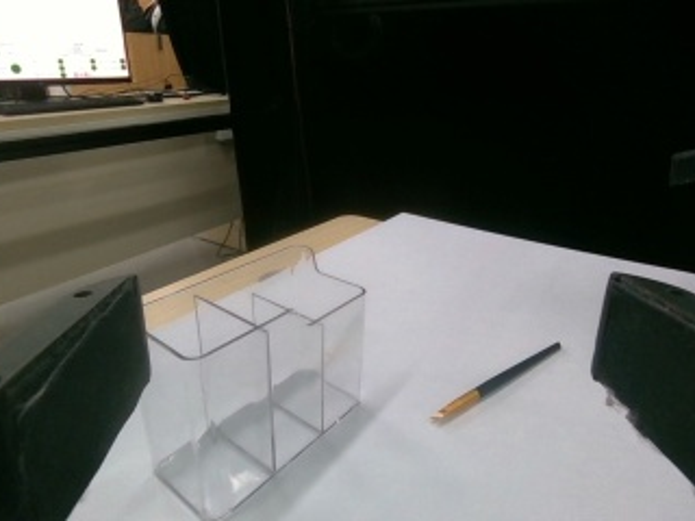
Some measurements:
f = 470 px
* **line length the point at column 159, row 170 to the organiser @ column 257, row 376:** 157 centimeters.
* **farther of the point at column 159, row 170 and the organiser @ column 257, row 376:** The point at column 159, row 170.
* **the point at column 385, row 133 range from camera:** 145 centimeters.
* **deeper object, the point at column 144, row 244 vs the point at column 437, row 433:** The point at column 144, row 244.
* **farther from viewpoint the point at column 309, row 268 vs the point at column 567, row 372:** The point at column 567, row 372.
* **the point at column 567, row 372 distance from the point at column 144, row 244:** 156 centimeters.
